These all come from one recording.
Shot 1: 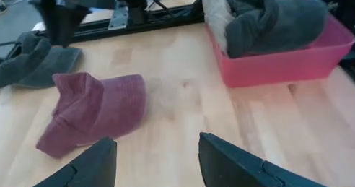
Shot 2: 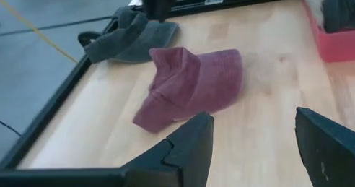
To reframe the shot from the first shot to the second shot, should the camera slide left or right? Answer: Left.
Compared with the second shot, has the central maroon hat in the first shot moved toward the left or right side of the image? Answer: Left.
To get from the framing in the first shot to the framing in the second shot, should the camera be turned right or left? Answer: Left.
